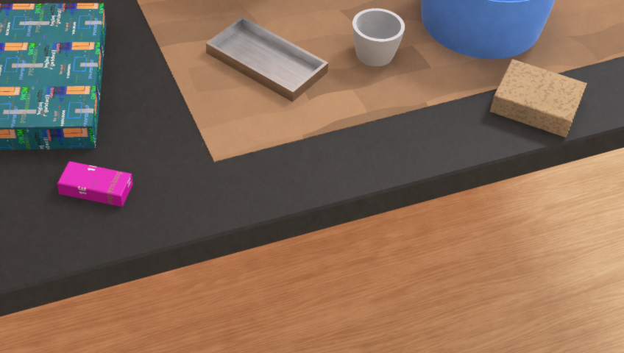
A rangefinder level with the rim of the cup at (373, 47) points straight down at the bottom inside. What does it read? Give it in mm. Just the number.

27

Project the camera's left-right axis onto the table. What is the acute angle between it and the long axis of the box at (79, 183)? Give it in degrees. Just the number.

12

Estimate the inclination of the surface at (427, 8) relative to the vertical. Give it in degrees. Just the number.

6

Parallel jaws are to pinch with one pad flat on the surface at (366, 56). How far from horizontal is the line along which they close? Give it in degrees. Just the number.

13

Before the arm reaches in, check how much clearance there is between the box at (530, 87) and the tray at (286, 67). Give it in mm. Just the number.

146

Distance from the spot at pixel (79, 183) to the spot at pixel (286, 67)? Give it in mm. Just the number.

220

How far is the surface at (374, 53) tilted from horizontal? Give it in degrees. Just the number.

79

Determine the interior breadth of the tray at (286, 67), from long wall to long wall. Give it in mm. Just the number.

45

